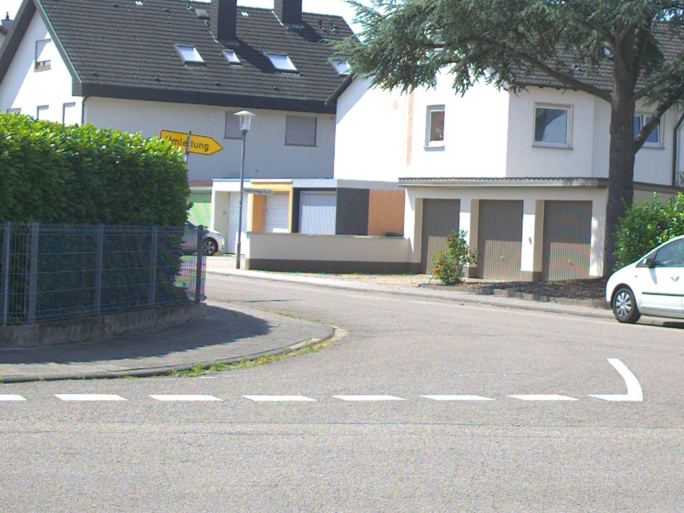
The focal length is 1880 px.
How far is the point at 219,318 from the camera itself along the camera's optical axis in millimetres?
25397

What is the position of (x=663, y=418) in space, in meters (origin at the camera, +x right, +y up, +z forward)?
(2.43, -1.21, 14.24)

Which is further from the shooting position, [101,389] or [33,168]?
[33,168]

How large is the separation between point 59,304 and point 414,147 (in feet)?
146

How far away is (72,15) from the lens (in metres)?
78.1

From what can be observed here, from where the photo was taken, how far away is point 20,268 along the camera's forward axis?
19603mm

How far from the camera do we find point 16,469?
9.97m

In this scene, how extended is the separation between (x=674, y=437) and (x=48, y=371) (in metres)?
6.59

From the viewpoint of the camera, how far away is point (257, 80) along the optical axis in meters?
78.1

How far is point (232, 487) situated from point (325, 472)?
903 mm

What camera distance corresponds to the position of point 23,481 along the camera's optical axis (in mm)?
9337

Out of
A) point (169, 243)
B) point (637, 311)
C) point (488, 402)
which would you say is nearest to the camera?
point (488, 402)

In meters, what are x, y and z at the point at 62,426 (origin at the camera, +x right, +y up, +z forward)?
(-1.81, -1.10, 12.29)

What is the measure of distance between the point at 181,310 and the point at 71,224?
11.6 ft

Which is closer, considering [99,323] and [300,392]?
[300,392]

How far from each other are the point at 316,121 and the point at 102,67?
9.92 m

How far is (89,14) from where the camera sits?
257 ft

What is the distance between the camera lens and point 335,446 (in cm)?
1147

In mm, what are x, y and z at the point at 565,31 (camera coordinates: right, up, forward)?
(5469, 5471, 46007)

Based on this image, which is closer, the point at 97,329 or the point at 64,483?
the point at 64,483

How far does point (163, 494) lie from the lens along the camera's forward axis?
918cm

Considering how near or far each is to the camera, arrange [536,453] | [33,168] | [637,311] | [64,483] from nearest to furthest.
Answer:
[64,483], [536,453], [33,168], [637,311]

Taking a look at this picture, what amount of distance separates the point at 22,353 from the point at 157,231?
5.25 meters
